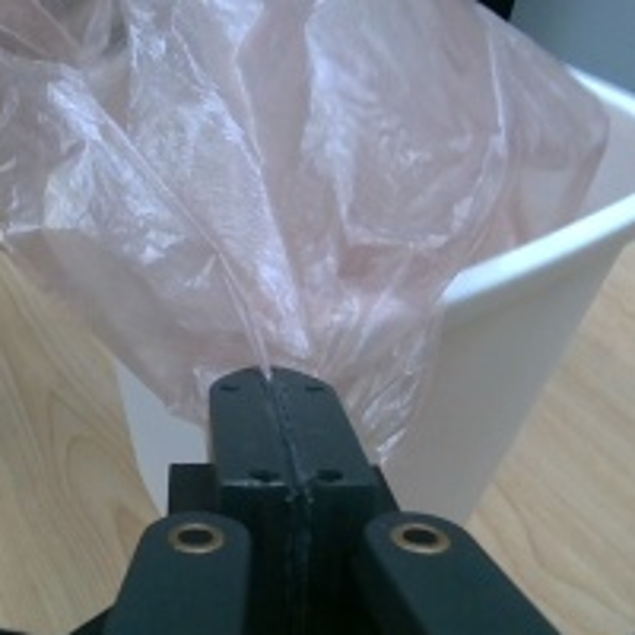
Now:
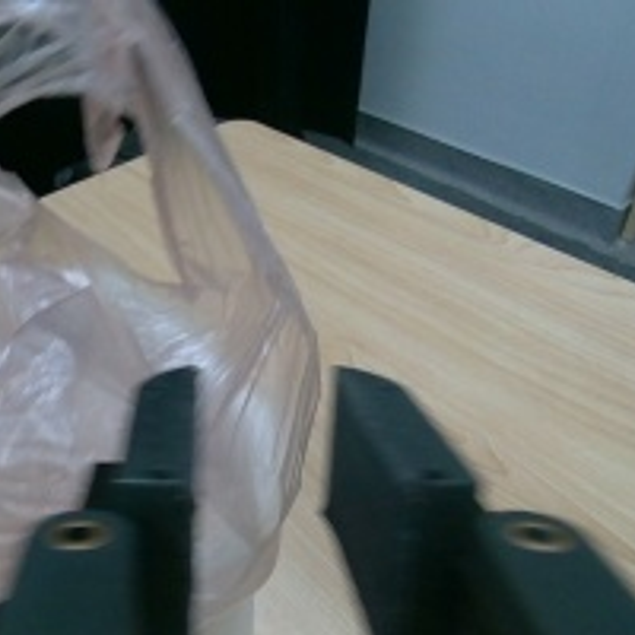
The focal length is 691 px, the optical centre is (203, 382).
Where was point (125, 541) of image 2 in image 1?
on the gripper
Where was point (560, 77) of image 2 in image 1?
out of view
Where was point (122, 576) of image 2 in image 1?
on the gripper
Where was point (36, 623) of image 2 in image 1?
on the gripper
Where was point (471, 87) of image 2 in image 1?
[625, 44]
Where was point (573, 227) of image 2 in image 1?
out of view
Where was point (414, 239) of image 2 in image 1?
hidden
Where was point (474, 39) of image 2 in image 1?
out of view
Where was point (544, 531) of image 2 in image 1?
on the gripper
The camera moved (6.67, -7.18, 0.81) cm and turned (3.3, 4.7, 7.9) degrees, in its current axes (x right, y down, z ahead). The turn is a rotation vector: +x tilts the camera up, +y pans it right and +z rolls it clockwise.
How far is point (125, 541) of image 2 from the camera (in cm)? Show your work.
In image 1: it moves with the camera, so can't triangulate
Depth ≈ 6.5 cm
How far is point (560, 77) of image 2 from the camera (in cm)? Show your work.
In image 1: out of view, so can't triangulate
Depth ≈ 139.9 cm
